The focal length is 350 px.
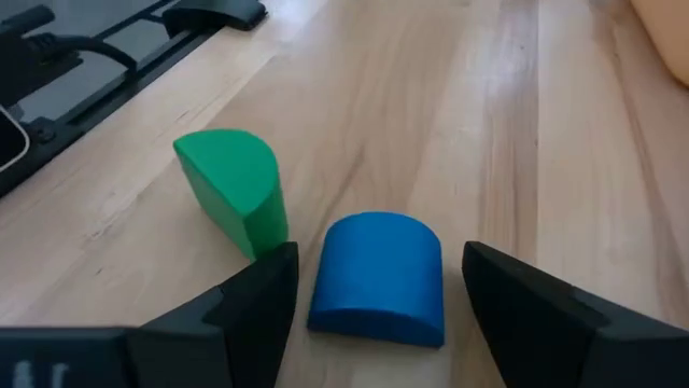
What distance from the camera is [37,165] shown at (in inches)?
5.16

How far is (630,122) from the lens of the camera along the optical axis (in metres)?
0.171

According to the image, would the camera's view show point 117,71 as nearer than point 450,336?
No

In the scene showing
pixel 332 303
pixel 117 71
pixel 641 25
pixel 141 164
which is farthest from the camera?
pixel 641 25

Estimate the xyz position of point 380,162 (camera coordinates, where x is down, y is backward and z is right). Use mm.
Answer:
(-14, -145, 14)

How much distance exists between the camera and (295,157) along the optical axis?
0.144 metres

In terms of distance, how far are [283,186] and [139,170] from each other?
0.057 metres

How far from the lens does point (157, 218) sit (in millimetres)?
122

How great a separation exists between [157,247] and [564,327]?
0.376 feet

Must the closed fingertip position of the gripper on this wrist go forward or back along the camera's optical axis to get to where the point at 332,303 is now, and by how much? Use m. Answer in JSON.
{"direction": "back", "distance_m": 0.019}

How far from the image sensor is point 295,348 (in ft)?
0.318

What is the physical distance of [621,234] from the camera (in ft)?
0.418

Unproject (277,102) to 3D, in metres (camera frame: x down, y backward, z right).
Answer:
(-0.044, -0.166, -0.033)

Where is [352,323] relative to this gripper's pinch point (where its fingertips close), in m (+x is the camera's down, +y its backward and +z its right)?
(0.016, 0.016, -0.009)

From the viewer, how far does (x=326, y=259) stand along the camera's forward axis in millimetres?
103

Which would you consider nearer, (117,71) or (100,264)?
(100,264)

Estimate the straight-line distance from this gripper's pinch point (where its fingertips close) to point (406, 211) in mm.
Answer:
27

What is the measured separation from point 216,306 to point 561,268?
110mm

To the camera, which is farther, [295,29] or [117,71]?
[295,29]

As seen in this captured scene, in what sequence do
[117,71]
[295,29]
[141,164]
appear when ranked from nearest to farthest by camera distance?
1. [141,164]
2. [117,71]
3. [295,29]

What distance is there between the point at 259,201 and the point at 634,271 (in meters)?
0.126

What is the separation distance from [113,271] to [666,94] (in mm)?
272

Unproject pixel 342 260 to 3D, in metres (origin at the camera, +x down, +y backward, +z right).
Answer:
(0.018, -0.097, -0.001)

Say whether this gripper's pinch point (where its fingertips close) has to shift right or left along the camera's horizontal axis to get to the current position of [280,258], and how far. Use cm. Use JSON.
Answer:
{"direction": "left", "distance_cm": 2.7}

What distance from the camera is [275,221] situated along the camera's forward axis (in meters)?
0.100

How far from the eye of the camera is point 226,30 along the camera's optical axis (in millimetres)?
208

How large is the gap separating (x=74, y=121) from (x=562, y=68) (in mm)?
252
